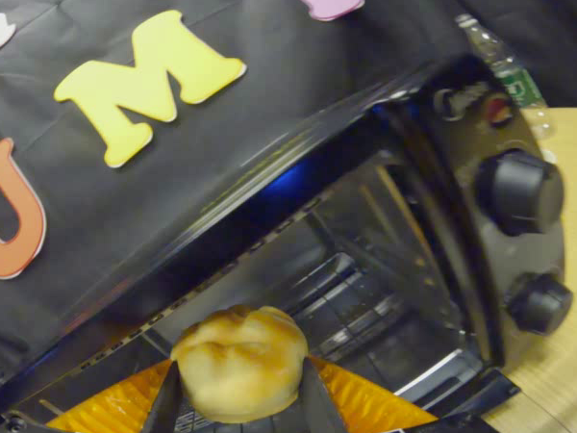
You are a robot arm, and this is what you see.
Q: Which is nearer to the camera, would you say: the spot at (x=92, y=333) or the spot at (x=50, y=217)?
A: The spot at (x=92, y=333)
Q: Which is nearer to the camera, would you say: the spot at (x=213, y=336) or the spot at (x=144, y=142)?
A: The spot at (x=213, y=336)
Q: Along the viewing direction, how far away is the spot at (x=367, y=59)?
A: 58.6 cm
